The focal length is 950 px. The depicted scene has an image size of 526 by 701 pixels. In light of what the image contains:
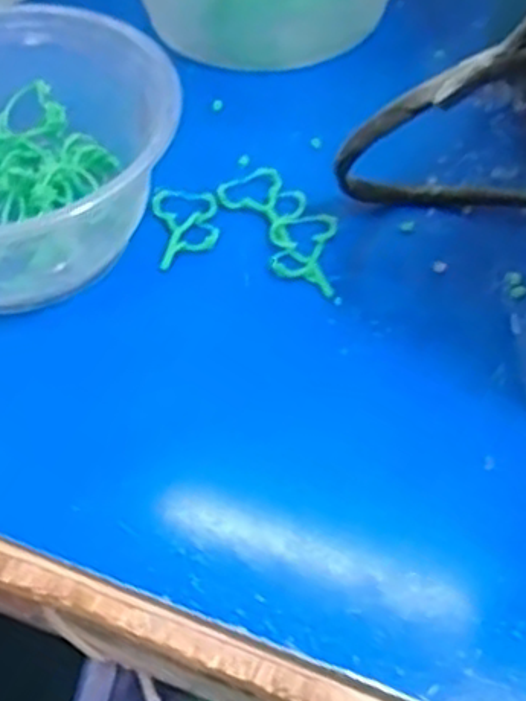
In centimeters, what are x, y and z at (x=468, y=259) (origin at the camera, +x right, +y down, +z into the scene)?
(7.8, -3.5, 37.1)

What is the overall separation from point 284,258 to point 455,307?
6.6cm

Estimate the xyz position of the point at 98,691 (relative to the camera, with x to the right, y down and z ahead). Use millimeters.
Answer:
(-58, 120, 329)

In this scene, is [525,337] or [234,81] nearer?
[525,337]

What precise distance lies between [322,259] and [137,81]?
9.9 centimetres

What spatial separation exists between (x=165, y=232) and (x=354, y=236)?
0.245 ft

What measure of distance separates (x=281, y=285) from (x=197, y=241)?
0.039 metres

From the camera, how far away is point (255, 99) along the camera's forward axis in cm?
43.8

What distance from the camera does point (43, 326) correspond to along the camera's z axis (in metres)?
0.364

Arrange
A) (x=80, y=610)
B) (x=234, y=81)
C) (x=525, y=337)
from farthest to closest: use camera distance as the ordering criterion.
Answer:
(x=234, y=81)
(x=525, y=337)
(x=80, y=610)

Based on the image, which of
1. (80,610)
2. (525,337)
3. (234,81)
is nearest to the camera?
(80,610)

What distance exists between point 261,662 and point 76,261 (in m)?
0.167

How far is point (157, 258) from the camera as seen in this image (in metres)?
0.371

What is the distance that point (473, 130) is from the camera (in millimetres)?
420

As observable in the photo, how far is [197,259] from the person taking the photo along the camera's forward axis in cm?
37.0

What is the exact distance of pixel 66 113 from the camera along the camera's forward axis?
394 mm

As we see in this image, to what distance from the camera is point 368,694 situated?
267mm

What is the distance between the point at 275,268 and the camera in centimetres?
36.2

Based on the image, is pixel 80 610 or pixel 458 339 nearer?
pixel 80 610

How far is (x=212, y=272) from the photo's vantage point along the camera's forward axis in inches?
14.48

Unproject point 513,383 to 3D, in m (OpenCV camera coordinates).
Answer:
(0.085, 0.011, 0.332)

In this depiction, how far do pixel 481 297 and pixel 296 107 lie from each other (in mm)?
135
